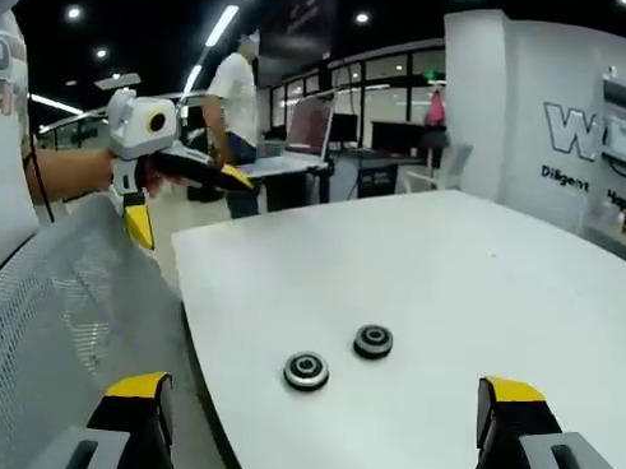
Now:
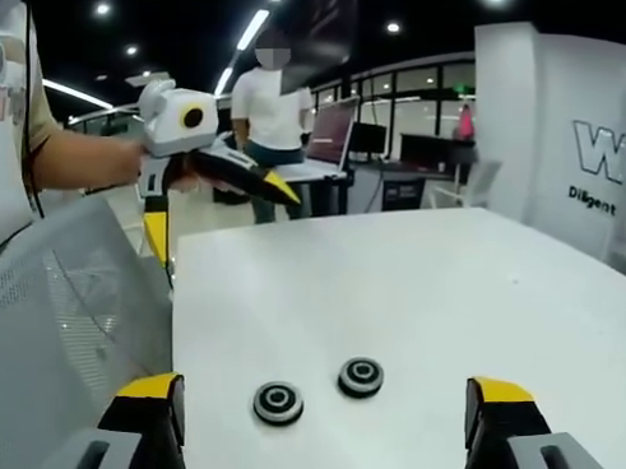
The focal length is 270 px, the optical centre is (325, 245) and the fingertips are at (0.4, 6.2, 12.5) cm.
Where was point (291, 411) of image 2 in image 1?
[319, 376]
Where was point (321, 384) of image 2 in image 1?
[339, 349]
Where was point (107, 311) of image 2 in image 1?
[124, 309]
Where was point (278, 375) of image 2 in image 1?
[301, 347]
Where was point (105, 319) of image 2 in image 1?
[122, 317]
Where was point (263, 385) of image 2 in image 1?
[291, 355]
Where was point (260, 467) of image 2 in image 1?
[293, 434]
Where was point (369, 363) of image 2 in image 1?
[379, 329]
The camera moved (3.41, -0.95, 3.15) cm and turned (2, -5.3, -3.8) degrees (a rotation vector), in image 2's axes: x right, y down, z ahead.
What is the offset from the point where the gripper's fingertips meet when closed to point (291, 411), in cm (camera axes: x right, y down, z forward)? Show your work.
In image 1: (319, 376)
Lens distortion: too large to triangulate
Estimated depth ≈ 19.1 cm
Right of the camera ≈ -2.8 cm
Down from the camera ≈ 13.6 cm
From the fingertips = (right, down, depth) - fingertips = (-2.8, 13.6, 19.1) - (0.4, 6.2, 12.5) = (-3.2, 7.4, 6.6) cm
Would closing now pinch that exact spot? no
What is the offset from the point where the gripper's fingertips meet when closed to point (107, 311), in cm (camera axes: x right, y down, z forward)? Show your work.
In image 1: (124, 309)
Lens distortion: too large to triangulate
Estimated depth ≈ 21.1 cm
Right of the camera ≈ -23.2 cm
Down from the camera ≈ 7.0 cm
From the fingertips = (right, down, depth) - fingertips = (-23.2, 7.0, 21.1) - (0.4, 6.2, 12.5) = (-23.6, 0.8, 8.6) cm
Would closing now pinch that exact spot? no
